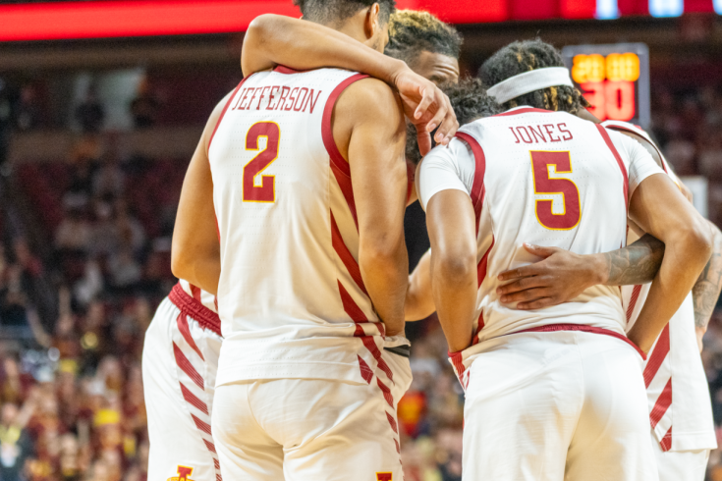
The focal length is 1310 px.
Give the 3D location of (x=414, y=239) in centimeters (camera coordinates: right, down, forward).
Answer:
(55, -2, 1357)

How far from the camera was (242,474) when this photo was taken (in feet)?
12.9

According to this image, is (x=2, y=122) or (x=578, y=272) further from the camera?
(x=2, y=122)

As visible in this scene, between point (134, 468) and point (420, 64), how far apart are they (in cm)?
1018

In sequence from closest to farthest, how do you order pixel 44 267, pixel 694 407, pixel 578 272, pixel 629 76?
pixel 578 272
pixel 694 407
pixel 629 76
pixel 44 267

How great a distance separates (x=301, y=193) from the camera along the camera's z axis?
12.5ft

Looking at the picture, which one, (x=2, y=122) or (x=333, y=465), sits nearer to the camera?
(x=333, y=465)

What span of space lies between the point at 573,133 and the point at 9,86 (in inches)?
786

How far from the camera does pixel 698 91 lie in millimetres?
20808

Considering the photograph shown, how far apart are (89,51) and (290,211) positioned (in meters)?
17.3

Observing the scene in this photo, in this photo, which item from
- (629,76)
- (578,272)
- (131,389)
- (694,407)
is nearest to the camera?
(578,272)

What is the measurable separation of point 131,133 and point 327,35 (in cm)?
1869

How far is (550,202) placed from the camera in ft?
12.6

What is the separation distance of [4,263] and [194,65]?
173 inches

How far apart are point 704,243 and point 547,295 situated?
54 centimetres

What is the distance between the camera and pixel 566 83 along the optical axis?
164 inches

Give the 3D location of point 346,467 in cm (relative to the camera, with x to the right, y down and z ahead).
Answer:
(-4, 65, 376)

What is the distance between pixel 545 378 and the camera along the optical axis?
366cm

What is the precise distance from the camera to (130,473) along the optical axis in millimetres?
13846

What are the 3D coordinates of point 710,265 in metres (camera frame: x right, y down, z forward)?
(1.28, 0.09, 4.73)

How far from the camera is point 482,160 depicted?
3.86m

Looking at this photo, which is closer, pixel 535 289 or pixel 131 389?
pixel 535 289

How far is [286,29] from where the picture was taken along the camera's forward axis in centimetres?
403
